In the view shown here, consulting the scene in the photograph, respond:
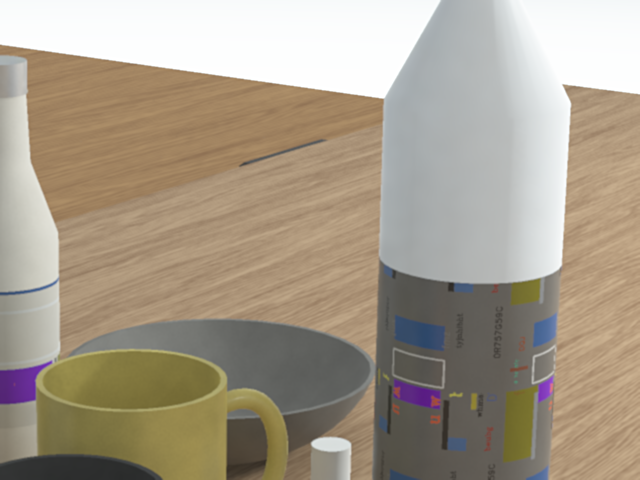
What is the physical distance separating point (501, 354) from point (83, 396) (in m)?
0.207

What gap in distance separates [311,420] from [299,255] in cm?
47.4

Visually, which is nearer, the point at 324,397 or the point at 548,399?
the point at 548,399

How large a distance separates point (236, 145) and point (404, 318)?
445.3cm

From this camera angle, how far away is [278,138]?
5453mm

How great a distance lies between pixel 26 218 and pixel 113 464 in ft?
0.647

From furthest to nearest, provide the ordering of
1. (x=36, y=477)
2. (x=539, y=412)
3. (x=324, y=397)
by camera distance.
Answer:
(x=324, y=397) → (x=539, y=412) → (x=36, y=477)

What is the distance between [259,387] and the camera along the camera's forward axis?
118.1 centimetres

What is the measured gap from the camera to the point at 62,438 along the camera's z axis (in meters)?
0.889

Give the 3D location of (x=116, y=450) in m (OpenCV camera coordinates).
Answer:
(-0.092, 0.095, 0.880)

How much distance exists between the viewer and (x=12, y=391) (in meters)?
1.022

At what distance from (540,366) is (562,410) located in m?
0.273

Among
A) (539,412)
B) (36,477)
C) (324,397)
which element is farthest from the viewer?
(324,397)

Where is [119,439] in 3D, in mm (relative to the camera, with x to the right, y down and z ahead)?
(-90, 90, 878)

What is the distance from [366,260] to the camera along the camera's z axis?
1511mm

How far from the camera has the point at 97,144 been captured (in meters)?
5.324

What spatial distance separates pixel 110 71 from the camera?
642.0 cm

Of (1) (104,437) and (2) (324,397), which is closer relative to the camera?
(1) (104,437)

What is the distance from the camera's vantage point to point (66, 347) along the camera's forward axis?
4.223 ft

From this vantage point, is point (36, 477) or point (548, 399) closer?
point (36, 477)

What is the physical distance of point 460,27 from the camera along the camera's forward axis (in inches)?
35.04

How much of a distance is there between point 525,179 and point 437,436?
0.130 meters

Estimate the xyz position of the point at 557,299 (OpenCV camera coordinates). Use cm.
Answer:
(11.3, 2.8, 93.0)
